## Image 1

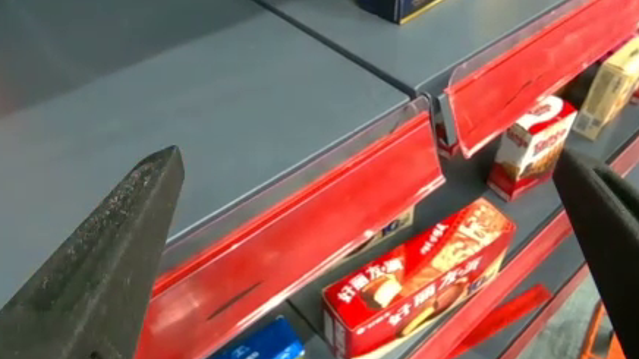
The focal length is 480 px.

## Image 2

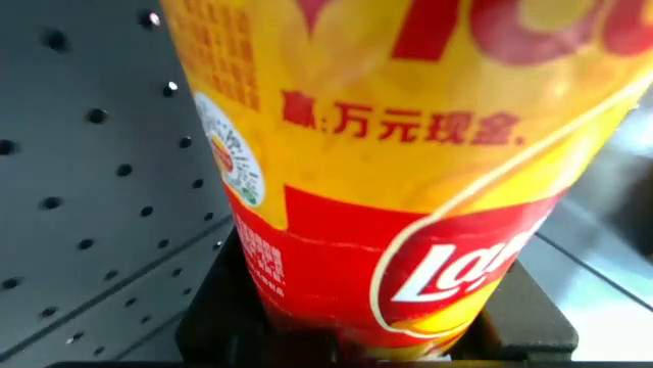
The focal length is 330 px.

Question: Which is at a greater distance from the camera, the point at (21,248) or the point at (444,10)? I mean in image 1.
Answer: point at (444,10)

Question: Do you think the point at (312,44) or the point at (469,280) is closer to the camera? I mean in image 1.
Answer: point at (312,44)

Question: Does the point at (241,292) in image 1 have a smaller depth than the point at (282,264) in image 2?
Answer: Nope.

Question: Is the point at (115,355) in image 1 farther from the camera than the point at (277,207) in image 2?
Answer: Yep.

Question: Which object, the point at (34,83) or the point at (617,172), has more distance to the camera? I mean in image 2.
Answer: point at (617,172)

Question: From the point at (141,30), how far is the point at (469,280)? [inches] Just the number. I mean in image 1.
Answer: 17.9

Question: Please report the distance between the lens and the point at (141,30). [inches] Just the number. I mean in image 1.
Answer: 11.2

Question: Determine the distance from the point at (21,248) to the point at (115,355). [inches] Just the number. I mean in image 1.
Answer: 4.5

